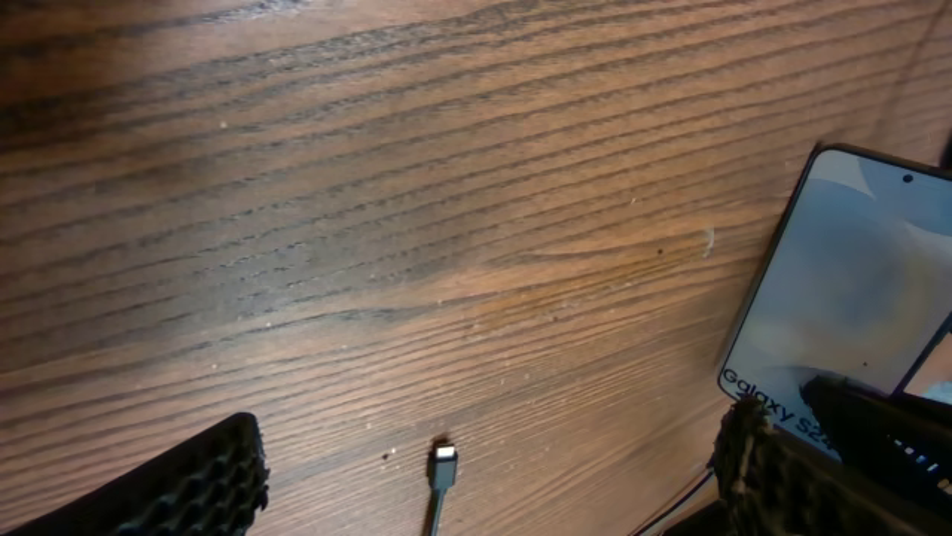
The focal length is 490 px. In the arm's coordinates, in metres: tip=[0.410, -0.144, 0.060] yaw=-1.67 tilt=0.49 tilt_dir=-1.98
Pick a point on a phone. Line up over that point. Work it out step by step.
Phone: pixel (844, 317)
Where the gripper would land: (372, 265)
Gap right in the picture ≈ 0.223 m
Gap up in the picture ≈ -0.074 m
Picture right, in the arm's axes = (cos(yaw), sin(yaw)) = (cos(-1.67), sin(-1.67)) = (-0.099, -0.995)
Picture up, in the arm's axes = (-sin(yaw), cos(yaw)) = (0.995, -0.099)
Move = gap right × picture right + gap up × picture up = 0.223 × (-0.099, -0.995) + (-0.074) × (0.995, -0.099) = (-0.096, -0.215) m
New position = tip + move = (0.410, -0.144) + (-0.096, -0.215) = (0.314, -0.359) m
Distance to move = √((-0.096)² + (-0.215)²) = 0.235 m
Lined up already (within 0.02 m)? 0.235 ≥ 0.02, so no
